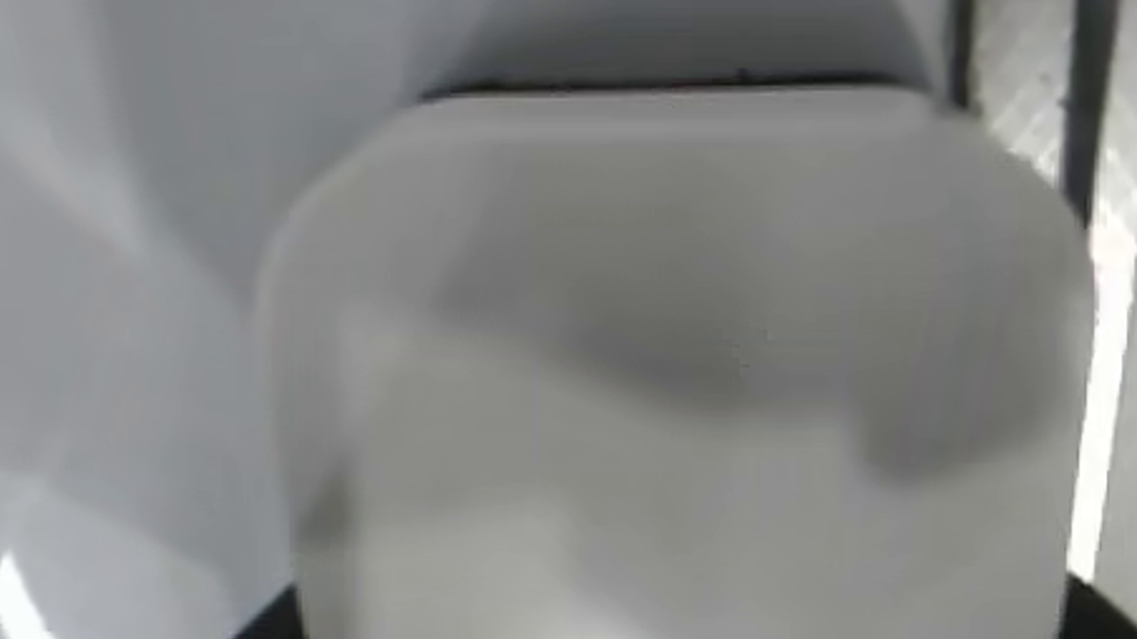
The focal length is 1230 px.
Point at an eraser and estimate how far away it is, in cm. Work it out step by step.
Pixel: (680, 557)
Edge pixels: (298, 559), (1065, 559)
Size in the image = 1065 - 298 = 767 px
Physical size ≈ 5.9 cm
Depth = focal length × physical size / size in the image = 1230 × 5.9 / 767 = 9.5 cm
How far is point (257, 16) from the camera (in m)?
0.10
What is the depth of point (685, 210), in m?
0.09
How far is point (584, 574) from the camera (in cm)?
9.5
